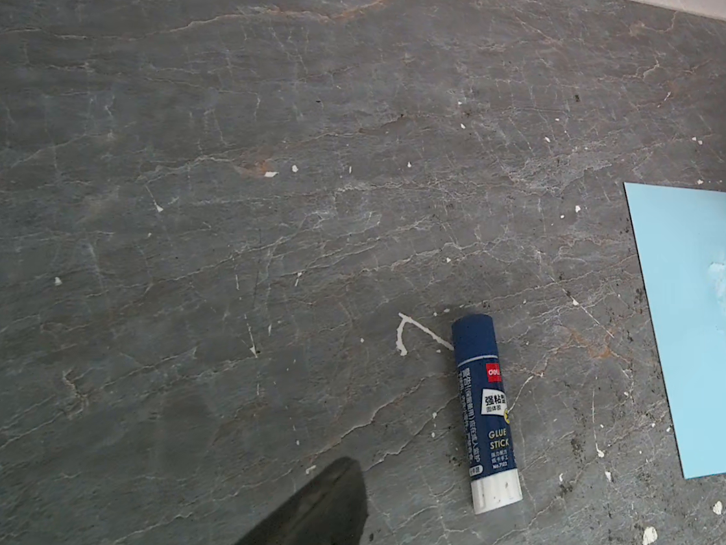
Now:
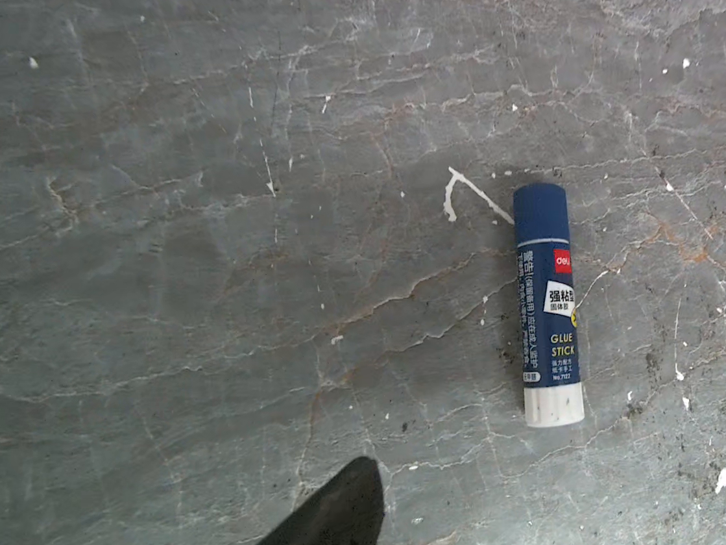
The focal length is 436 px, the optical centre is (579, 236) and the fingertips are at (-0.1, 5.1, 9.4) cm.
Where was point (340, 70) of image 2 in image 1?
[309, 251]
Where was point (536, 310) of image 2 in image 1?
[475, 414]
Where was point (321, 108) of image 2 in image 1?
[294, 282]
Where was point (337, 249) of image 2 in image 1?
[309, 392]
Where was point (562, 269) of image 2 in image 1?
[494, 378]
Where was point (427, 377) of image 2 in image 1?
[389, 489]
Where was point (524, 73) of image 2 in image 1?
[454, 233]
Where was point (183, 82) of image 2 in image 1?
[182, 278]
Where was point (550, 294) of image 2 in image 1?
[485, 400]
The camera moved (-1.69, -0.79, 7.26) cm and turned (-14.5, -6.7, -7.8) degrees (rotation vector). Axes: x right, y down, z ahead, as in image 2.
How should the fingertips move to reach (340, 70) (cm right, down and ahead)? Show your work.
In image 1: (309, 251)
Lens distortion: small, but non-square pixels can throw off triangulation
Estimated depth ≈ 21.0 cm
Right of the camera ≈ -11.5 cm
Down from the camera ≈ -7.5 cm
Offset = (right, down, depth) - fingertips = (-11.5, -7.5, 21.0) - (-0.1, 5.1, 9.4) = (-11.4, -12.6, 11.6) cm
If I closed now, would that point be between the fingertips? no
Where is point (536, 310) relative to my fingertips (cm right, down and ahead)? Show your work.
In image 1: (475, 414)
Lens distortion: small, but non-square pixels can throw off triangulation
Estimated depth ≈ 18.5 cm
Right of the camera ≈ -1.8 cm
Down from the camera ≈ 2.9 cm
Offset = (right, down, depth) - fingertips = (-1.8, 2.9, 18.5) - (-0.1, 5.1, 9.4) = (-1.7, -2.2, 9.1) cm
If I closed now, would that point be between the fingertips? no
